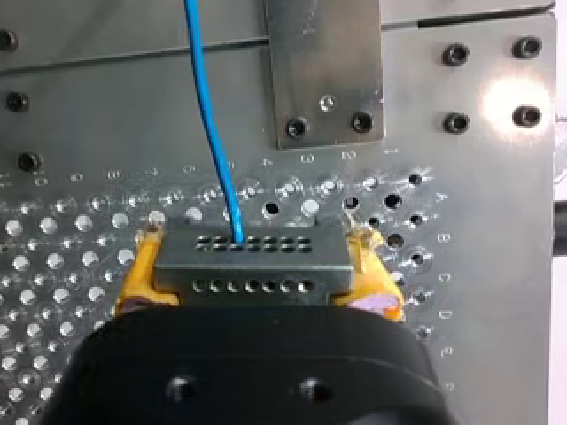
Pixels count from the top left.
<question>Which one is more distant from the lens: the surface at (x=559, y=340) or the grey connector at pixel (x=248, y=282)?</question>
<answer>surface at (x=559, y=340)</answer>
